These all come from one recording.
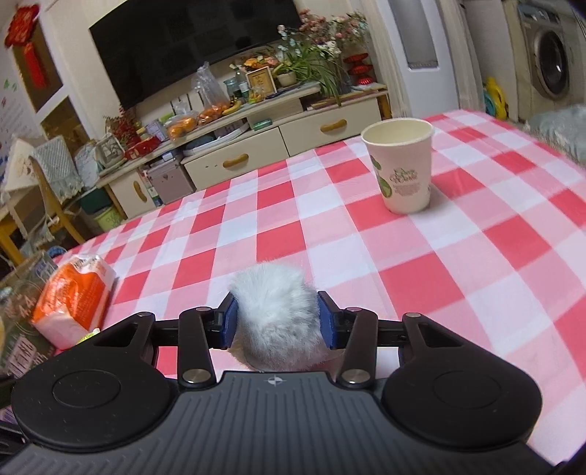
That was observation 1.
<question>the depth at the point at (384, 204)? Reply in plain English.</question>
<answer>The distance from the camera to the point at (384, 204) is 0.264 m.</answer>
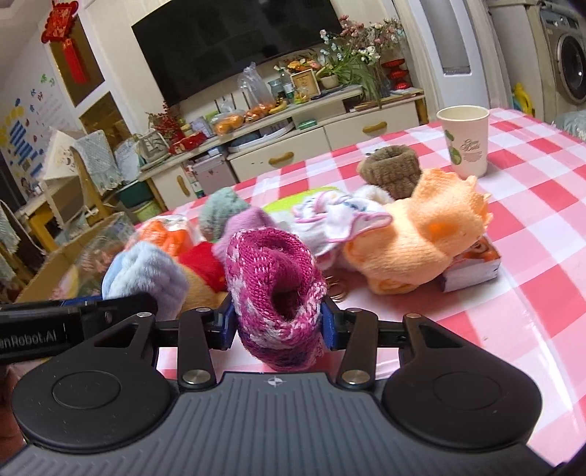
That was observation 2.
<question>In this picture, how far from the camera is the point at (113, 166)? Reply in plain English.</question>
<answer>The estimated depth of the point at (113, 166) from the camera is 1.568 m.</answer>
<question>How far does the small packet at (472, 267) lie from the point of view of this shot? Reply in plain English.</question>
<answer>Seen from the camera, the small packet at (472, 267) lies at a depth of 0.151 m.</answer>
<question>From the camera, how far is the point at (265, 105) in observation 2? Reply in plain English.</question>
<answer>The depth of the point at (265, 105) in observation 2 is 1.276 m.</answer>
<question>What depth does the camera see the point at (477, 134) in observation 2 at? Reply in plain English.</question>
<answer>The point at (477, 134) in observation 2 lies at roughly 0.215 m from the camera.</answer>
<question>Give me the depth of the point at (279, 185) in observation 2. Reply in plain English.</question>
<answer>The point at (279, 185) in observation 2 sits 0.444 m from the camera.</answer>
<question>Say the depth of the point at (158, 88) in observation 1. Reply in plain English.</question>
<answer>The distance between the lens and the point at (158, 88) in observation 1 is 1.294 m.</answer>
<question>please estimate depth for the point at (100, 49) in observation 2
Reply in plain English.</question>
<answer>The point at (100, 49) in observation 2 appears at a camera distance of 1.261 m.</answer>
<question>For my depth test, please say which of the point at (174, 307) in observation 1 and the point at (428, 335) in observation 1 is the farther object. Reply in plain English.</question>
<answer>Ranking the point at (174, 307) in observation 1 and the point at (428, 335) in observation 1 by depth, the farther comes out as the point at (174, 307) in observation 1.</answer>
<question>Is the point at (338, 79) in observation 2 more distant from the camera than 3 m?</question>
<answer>No</answer>
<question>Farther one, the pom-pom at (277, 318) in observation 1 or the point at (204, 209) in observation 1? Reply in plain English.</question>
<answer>Seen from the camera, of the pom-pom at (277, 318) in observation 1 and the point at (204, 209) in observation 1 the further one is the point at (204, 209) in observation 1.</answer>
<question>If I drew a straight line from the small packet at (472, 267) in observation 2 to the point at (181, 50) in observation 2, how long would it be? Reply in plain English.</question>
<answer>The Euclidean distance from the small packet at (472, 267) in observation 2 to the point at (181, 50) in observation 2 measures 1.704 m.</answer>
